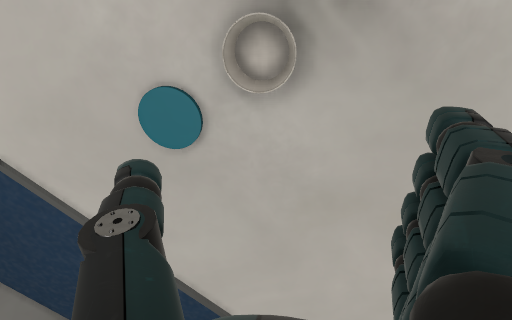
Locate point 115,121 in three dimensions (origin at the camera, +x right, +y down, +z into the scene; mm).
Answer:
(-250, -69, 458)

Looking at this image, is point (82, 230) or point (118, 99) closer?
point (82, 230)

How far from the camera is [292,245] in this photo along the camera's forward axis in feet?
1.82

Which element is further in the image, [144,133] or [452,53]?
[144,133]

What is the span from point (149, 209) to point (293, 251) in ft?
1.61

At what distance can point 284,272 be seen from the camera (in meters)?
0.60

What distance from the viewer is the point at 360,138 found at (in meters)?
0.43

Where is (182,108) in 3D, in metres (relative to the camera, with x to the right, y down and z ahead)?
(-0.121, -0.085, 0.424)

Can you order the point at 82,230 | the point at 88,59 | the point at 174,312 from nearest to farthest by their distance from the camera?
1. the point at 174,312
2. the point at 82,230
3. the point at 88,59

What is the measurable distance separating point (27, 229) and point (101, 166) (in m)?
2.00

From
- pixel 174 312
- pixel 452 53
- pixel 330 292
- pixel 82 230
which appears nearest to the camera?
pixel 174 312

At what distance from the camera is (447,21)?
34.2cm

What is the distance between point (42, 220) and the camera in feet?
5.97

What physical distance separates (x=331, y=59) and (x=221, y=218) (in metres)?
0.36

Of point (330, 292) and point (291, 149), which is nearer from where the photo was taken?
point (291, 149)

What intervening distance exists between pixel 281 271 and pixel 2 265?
2.69m

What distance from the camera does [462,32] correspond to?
0.35 meters

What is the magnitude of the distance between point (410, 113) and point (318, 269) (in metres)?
0.38

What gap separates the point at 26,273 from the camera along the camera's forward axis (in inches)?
83.84

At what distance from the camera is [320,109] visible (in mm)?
413

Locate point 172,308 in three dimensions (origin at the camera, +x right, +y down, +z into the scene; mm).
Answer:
(-28, 49, 86)

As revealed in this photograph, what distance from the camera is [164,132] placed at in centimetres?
44.7
